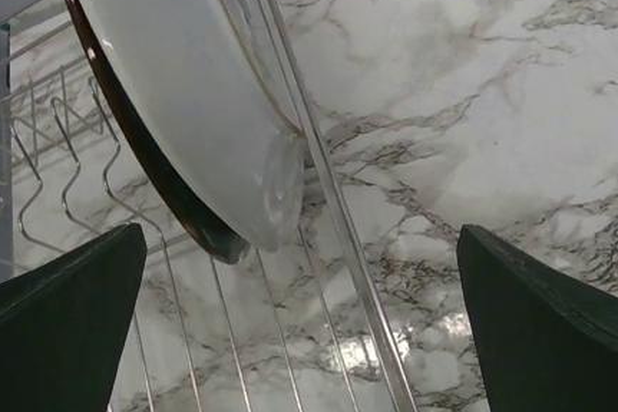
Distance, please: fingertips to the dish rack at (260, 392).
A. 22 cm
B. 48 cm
A.
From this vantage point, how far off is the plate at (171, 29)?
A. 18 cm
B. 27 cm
A.
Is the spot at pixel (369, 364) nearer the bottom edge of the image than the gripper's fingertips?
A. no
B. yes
B.
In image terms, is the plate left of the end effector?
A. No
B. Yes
B.
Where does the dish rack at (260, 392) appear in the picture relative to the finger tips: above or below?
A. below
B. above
A.
